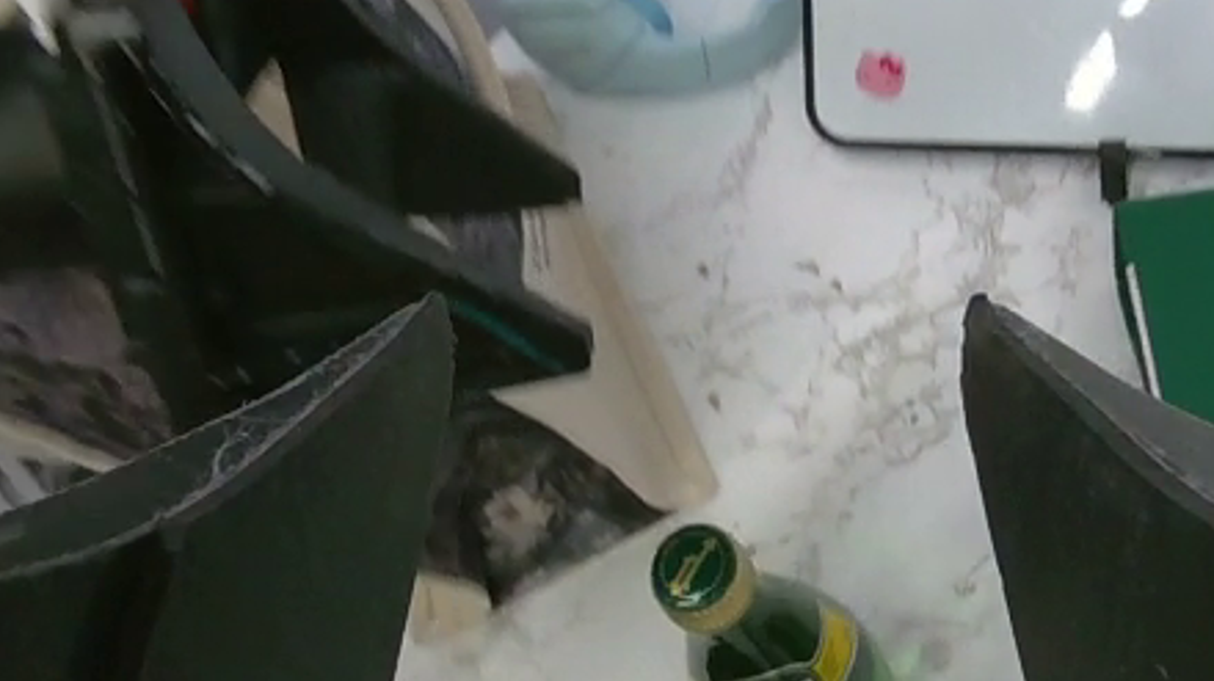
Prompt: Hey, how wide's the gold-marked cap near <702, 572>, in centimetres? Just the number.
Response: 3

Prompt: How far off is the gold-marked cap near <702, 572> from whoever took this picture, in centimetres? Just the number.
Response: 30

